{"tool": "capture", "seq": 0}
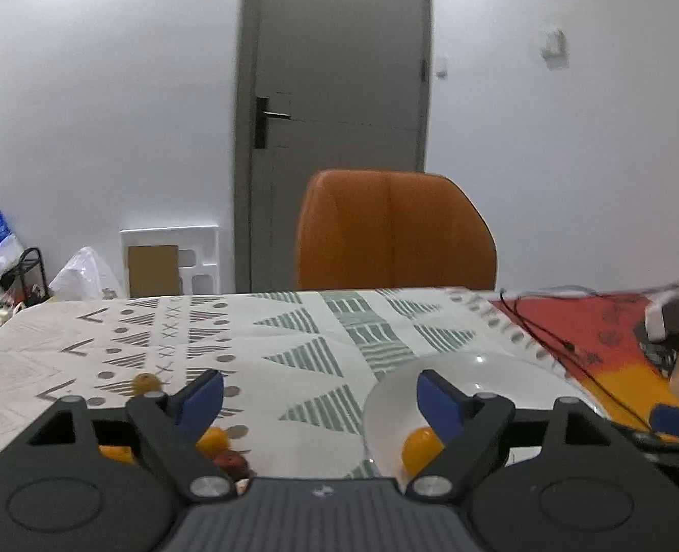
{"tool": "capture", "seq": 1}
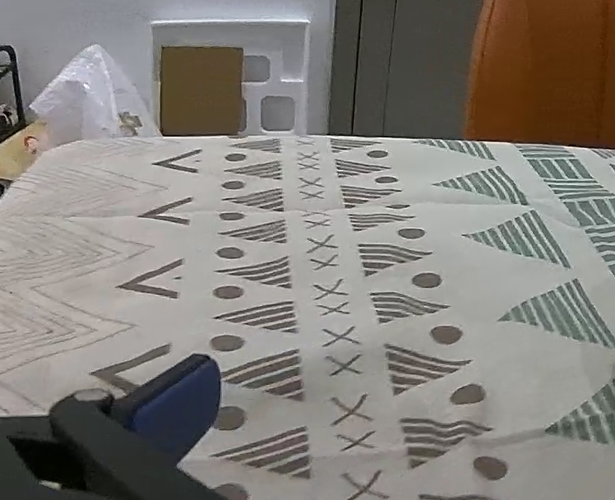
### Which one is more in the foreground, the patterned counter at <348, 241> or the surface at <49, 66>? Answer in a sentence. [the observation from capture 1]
The patterned counter at <348, 241> is closer to the camera.

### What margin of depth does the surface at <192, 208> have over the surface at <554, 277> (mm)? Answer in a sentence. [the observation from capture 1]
The surface at <192, 208> is 73 mm farther back.

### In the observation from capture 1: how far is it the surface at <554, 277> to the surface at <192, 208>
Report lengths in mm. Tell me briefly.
265 mm

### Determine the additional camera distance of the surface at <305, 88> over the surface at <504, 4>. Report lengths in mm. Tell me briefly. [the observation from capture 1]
1015 mm more distance.

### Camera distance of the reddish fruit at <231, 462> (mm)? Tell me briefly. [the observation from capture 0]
Roughly 219 mm.

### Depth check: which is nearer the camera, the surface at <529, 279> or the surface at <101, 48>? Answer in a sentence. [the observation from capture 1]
The surface at <529, 279> is closest.

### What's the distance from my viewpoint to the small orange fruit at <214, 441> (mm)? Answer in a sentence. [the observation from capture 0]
I'd say 235 mm.

